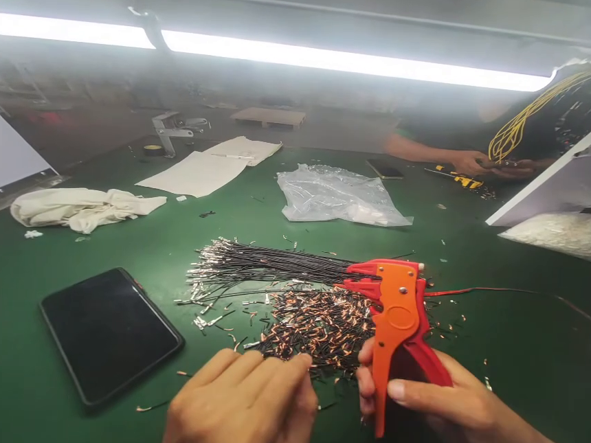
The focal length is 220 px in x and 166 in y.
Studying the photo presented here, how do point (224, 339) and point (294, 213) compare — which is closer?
point (224, 339)

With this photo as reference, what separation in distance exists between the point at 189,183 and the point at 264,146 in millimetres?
329

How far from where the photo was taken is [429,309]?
0.280 m

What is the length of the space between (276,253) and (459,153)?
2.250ft

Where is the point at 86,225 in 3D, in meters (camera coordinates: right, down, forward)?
(-0.331, 0.007, 0.384)

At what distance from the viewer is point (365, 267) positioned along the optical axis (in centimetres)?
21.1

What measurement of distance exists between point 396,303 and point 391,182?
516mm

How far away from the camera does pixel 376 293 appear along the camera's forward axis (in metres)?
0.197

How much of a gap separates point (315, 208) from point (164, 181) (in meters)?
0.372

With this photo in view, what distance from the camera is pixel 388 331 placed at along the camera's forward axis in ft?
0.598

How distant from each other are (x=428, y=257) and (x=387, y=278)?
22.4 cm

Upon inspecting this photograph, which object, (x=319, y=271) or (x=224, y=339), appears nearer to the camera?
(x=224, y=339)

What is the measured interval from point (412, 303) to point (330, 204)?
280mm

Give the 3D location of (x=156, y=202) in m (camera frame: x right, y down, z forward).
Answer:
(-0.271, -0.052, 0.456)

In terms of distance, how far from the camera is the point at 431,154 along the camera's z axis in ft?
2.163

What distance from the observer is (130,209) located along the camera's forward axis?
1.333ft

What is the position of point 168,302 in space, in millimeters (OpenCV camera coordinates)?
(-156, 135, 294)

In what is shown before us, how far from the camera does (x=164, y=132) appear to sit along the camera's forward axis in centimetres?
61.1

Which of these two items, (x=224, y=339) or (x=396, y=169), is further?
(x=396, y=169)

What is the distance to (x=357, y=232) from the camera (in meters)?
0.413

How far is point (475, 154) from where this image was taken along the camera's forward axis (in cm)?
59.0

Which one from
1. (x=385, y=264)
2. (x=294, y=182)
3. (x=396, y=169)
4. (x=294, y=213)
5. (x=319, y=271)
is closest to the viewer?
(x=385, y=264)

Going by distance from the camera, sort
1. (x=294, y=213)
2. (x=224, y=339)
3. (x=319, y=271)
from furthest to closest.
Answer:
(x=294, y=213)
(x=319, y=271)
(x=224, y=339)
